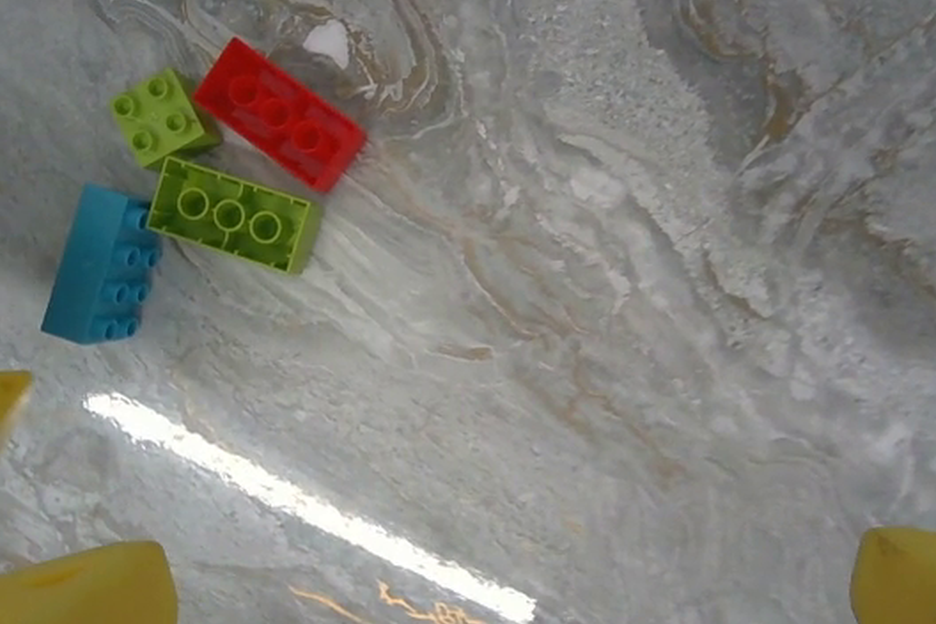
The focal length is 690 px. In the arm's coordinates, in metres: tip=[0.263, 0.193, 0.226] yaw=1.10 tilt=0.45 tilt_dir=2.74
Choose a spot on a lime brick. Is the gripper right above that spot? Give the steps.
Lime brick: at (229, 215)
Going straight down, the gripper lands at: (527, 390)
Error right in the picture ≈ -0.123 m
Error up in the picture ≈ 0.078 m
Picture right, in the arm's axes = (cos(yaw), sin(yaw)) = (cos(1.10), sin(1.10)) = (0.454, 0.891)
Picture up, in the arm's axes = (-sin(yaw), cos(yaw)) = (-0.891, 0.454)
Move = error right × picture right + error up × picture up = -0.123 × (0.454, 0.891) + 0.078 × (-0.891, 0.454) = (-0.125, -0.074) m
Goal = tip + move = (0.263, 0.193) + (-0.125, -0.074) = (0.138, 0.119) m
Length of the move = √((-0.125)² + (-0.074)²) = 0.145 m
Lined up (within 0.02 m)? 0.145 ≥ 0.02, so no
